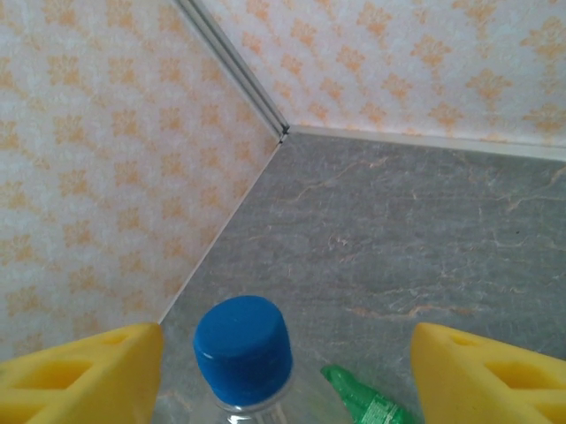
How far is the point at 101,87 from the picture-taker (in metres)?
0.607

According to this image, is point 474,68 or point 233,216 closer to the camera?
point 474,68

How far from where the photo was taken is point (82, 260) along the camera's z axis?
64.9 centimetres

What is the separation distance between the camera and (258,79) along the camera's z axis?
79.9 cm

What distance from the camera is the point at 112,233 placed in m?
0.677

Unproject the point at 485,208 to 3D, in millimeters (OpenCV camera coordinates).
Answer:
(285, 0, 493)

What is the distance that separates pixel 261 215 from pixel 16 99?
0.456m

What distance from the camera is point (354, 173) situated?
662mm

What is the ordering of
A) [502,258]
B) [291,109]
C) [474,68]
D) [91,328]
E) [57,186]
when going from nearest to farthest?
[502,258] < [474,68] < [57,186] < [91,328] < [291,109]

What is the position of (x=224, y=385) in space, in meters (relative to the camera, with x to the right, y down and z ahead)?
(-0.020, 0.057, 0.111)

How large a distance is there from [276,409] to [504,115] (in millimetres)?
559

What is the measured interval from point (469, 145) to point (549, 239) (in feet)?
0.679

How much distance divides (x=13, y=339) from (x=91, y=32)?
0.548 meters

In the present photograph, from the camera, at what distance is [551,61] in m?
0.416

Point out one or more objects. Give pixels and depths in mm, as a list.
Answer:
- blue cap (240, 343): 108 mm

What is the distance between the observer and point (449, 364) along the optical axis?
73 millimetres

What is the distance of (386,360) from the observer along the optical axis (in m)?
0.449
